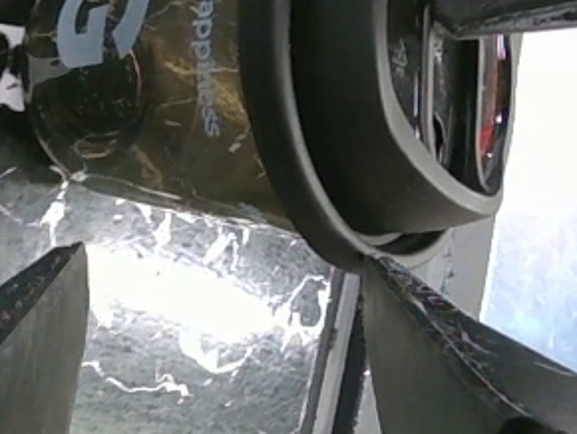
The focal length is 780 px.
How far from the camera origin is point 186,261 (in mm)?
253

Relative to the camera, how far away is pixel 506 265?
0.50m

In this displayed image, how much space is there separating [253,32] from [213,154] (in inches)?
1.08

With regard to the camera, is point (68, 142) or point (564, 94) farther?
point (564, 94)

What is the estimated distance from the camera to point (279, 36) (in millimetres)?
127

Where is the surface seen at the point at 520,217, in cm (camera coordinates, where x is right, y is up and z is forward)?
(15.1, 0.0, 51.7)

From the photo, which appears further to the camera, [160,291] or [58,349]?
[160,291]

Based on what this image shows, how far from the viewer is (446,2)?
144 millimetres

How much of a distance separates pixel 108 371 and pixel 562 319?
464 mm

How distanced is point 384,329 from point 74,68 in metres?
0.09

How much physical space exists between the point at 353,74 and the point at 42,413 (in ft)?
0.23

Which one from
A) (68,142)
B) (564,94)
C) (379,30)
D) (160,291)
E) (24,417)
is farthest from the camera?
(564,94)

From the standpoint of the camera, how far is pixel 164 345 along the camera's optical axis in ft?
0.81

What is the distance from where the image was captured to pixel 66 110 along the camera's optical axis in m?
0.18

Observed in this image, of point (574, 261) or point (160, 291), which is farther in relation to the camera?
point (574, 261)

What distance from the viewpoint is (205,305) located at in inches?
10.35

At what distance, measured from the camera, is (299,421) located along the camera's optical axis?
31.6cm

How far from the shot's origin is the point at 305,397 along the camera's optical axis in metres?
0.32

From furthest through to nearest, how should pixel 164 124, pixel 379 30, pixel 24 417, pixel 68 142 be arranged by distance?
pixel 68 142, pixel 164 124, pixel 379 30, pixel 24 417

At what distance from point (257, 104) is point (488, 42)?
0.06 meters

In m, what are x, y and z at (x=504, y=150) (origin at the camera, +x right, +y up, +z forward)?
(0.046, 0.014, 0.167)

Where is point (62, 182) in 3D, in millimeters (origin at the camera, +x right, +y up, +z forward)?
(-62, 10, 209)

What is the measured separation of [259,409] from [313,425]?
0.04 metres
